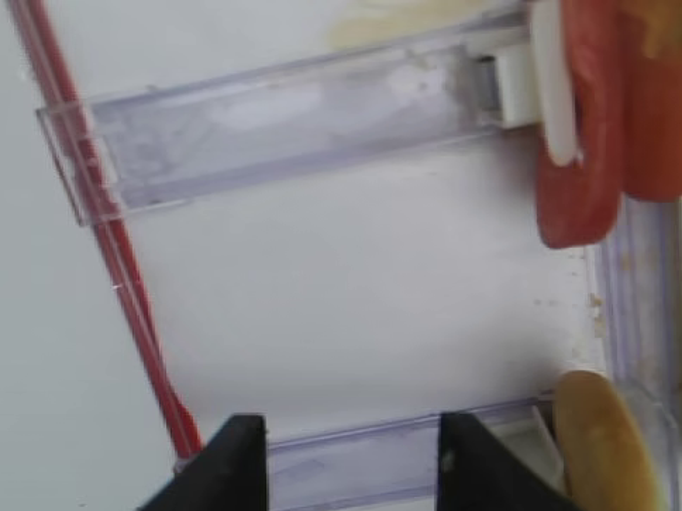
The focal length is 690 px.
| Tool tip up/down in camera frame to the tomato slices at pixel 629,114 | up |
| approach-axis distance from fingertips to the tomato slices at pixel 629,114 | 7.9 cm |
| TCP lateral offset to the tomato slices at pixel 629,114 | right 7.1 cm |
